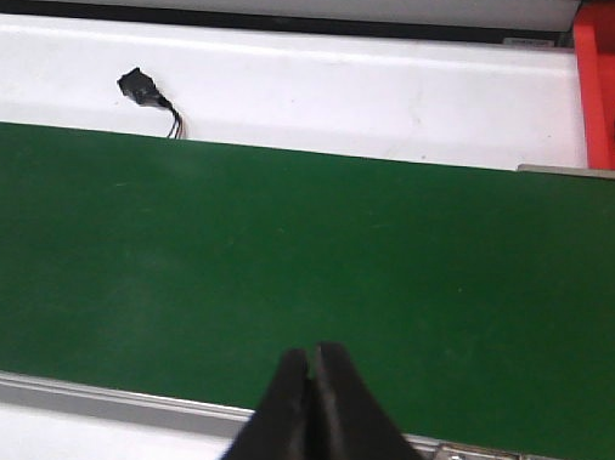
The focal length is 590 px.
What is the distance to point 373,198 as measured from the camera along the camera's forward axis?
0.321 meters

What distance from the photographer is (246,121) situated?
0.444m

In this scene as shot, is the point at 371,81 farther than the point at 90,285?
Yes

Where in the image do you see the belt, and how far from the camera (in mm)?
[226,268], 307 mm

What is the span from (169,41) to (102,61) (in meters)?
0.056

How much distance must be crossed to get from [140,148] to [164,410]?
0.497 feet

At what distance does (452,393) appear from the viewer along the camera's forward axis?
0.872ft

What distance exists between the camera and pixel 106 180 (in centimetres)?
34.0

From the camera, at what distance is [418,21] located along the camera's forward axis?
470mm

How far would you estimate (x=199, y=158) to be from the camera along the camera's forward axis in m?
0.343

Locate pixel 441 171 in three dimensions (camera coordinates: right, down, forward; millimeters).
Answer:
(74, -32, 326)

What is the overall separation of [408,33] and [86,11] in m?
0.276

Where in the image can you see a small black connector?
(142,83)

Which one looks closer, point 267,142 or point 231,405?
point 231,405

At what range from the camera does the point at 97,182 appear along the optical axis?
0.340m

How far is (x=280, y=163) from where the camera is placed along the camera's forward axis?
33.8 centimetres

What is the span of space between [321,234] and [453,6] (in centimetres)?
24.4

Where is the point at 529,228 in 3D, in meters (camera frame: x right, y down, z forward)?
(0.114, -0.001, 0.305)

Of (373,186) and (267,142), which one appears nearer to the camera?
(373,186)
